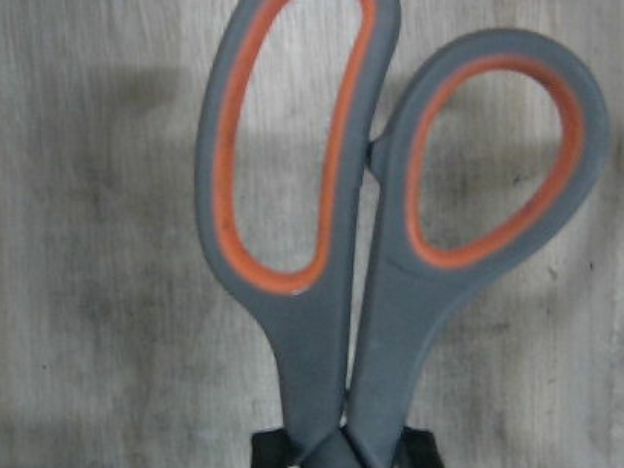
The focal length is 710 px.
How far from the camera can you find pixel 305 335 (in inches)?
5.68

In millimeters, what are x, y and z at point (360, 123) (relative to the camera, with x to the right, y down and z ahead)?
(9, -22, 139)

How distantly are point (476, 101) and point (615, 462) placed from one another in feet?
0.328

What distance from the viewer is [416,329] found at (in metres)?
0.143

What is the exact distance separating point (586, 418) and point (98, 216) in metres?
0.147

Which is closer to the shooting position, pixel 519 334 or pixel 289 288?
pixel 289 288

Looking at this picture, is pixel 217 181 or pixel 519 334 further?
pixel 519 334

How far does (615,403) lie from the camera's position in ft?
0.596

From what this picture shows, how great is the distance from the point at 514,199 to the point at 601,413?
6.0 centimetres

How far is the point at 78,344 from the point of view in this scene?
0.658 ft

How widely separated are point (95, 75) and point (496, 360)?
0.448 feet

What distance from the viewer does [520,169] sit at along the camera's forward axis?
0.641 feet

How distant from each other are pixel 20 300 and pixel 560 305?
152 millimetres

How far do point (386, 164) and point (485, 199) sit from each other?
0.067 meters

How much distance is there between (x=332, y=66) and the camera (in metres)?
0.189

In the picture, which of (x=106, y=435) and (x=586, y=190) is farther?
(x=106, y=435)

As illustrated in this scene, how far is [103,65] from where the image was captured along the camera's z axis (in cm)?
18.9

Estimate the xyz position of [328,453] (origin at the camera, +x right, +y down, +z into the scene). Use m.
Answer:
(0.003, 0.046, 0.150)

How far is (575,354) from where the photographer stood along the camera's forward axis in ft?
0.663

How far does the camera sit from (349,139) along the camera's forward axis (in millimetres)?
139

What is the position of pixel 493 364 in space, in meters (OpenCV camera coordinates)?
(0.051, 0.037, 0.204)
